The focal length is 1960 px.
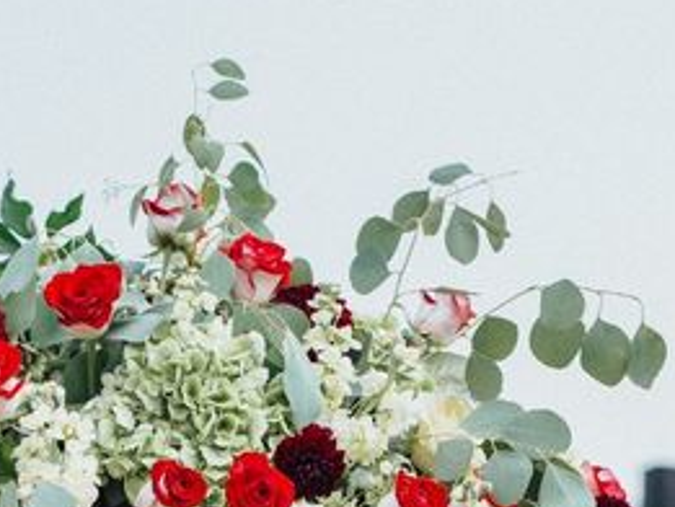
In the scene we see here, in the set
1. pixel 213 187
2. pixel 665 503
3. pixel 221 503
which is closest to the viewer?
pixel 221 503

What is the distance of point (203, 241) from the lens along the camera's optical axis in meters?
2.04

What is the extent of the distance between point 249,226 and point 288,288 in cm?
8

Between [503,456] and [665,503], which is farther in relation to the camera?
[665,503]

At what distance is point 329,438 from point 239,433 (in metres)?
0.08

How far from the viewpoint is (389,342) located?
6.38 ft

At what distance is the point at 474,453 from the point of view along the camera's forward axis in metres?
1.87

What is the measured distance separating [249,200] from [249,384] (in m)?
0.30

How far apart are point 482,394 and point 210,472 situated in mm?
315

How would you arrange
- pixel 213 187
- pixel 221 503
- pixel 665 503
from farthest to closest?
1. pixel 665 503
2. pixel 213 187
3. pixel 221 503

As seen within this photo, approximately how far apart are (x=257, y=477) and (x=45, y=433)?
19 cm

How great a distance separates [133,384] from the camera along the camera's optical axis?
1.77 m

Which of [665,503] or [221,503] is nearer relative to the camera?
[221,503]

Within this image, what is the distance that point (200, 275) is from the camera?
1946 millimetres

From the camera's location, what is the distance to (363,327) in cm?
196

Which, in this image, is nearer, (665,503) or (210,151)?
(210,151)

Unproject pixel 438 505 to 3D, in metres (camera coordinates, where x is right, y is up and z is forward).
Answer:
(0.09, -0.22, 1.73)

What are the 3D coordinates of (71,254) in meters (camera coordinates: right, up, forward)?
(-0.27, 0.00, 1.98)

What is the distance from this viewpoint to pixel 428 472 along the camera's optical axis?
1862mm

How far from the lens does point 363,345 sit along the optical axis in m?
1.96

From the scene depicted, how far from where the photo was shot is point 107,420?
5.69 ft

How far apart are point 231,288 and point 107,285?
0.67 feet

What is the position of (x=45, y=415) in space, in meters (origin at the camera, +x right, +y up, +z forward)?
(-0.25, -0.14, 1.66)
